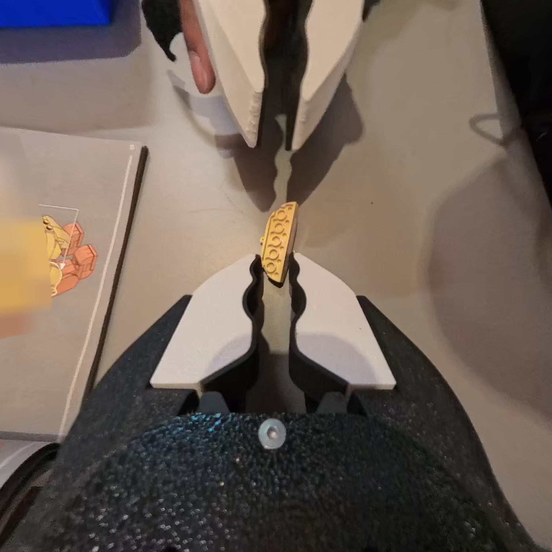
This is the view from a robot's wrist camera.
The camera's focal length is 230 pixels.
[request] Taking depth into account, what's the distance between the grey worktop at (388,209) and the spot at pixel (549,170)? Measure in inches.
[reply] Somewhere around 5.0 in.
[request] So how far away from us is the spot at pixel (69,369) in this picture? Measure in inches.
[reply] The spot at pixel (69,369) sits about 4.9 in away.
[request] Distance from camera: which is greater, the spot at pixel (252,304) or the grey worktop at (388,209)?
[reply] The farther one is the grey worktop at (388,209).
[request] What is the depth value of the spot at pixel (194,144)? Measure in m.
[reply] It's roughly 0.160 m from the lens.
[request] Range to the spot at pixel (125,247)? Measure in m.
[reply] The spot at pixel (125,247) sits about 0.143 m away.
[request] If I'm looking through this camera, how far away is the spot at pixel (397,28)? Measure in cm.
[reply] Estimated at 19.1 cm.
